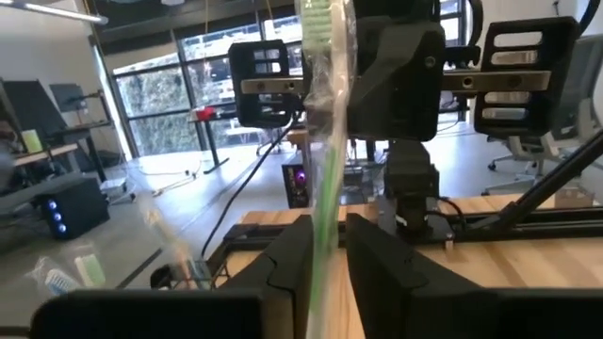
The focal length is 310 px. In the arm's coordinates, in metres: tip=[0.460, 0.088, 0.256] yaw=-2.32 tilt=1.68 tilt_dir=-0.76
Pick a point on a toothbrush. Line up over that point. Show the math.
Toothbrush: at (326, 188)
Spot straight below the gripper: (331, 225)
Error right in the picture ≈ 0.000 m
Error up in the picture ≈ 0.001 m
Picture right, in the arm's axes = (cos(yaw), sin(yaw)) = (cos(-2.32), sin(-2.32)) = (-0.681, -0.732)
Picture up, in the arm's axes = (-sin(yaw), cos(yaw)) = (0.732, -0.681)
Move = error right × picture right + error up × picture up = 0.000 × (-0.681, -0.732) + 0.001 × (0.732, -0.681) = (0.001, -0.001) m
Goal = tip + move = (0.460, 0.088) + (0.001, -0.001) = (0.461, 0.087) m
Distance to move = √(0.001² + (-0.001)²) = 0.001 m
Lined up before moving (within 0.02 m)? 0.001 < 0.02, so yes
